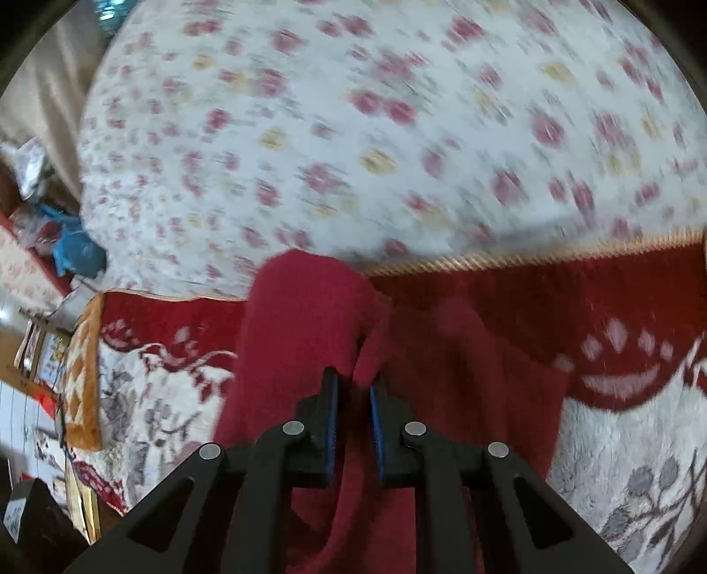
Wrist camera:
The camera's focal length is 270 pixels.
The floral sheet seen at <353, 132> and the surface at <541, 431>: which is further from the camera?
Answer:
Between the floral sheet seen at <353, 132> and the surface at <541, 431>, the one lying at greater depth is the floral sheet seen at <353, 132>.
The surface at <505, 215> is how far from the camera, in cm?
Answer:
The distance between the lens and the surface at <505, 215> is 17.7 centimetres.
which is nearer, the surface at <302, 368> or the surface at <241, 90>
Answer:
Looking at the surface at <302, 368> and the surface at <241, 90>, what sits nearer the lens is the surface at <302, 368>.
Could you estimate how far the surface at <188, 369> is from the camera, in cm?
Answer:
The distance between the camera and the surface at <188, 369> comes out to 32.4 centimetres.
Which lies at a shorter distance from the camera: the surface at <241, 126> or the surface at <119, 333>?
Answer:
Of the surface at <241, 126> and the surface at <119, 333>, the lower depth value goes to the surface at <241, 126>.
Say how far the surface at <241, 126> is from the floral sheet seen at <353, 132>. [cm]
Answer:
The direct distance between the surface at <241, 126> and the floral sheet seen at <353, 132> works out to 12.1 centimetres.
